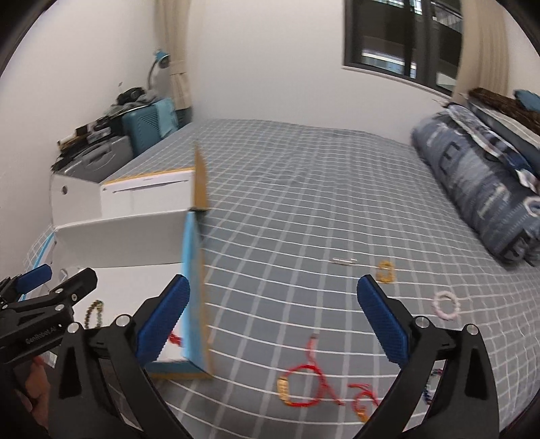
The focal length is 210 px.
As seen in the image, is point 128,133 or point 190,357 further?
point 128,133

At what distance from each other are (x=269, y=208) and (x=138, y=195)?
372mm

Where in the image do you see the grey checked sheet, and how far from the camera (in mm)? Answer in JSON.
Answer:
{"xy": [304, 189], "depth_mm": 639}

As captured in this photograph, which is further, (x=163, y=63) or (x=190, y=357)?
(x=163, y=63)

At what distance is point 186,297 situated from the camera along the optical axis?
0.101 meters

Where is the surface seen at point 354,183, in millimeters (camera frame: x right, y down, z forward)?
(281, -128, 696)

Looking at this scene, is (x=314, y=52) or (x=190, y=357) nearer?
(x=190, y=357)

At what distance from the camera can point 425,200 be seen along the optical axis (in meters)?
0.628

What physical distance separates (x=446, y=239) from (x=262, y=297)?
0.531 meters

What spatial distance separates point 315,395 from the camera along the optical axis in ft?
0.633

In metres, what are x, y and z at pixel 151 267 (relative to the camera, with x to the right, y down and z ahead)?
(-0.247, 0.094, 0.351)

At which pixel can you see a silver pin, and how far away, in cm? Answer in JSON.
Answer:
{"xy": [344, 261], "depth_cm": 39.1}

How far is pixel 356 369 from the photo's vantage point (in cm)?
22.0

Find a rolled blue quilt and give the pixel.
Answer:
(479,189)

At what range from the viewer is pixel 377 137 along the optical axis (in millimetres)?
998

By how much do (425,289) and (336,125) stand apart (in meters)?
1.011

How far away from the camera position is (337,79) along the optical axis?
910 mm

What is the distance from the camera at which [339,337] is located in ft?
0.865

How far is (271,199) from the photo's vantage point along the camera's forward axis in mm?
581

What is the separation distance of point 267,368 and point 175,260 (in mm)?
258

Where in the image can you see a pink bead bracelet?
[446,305]
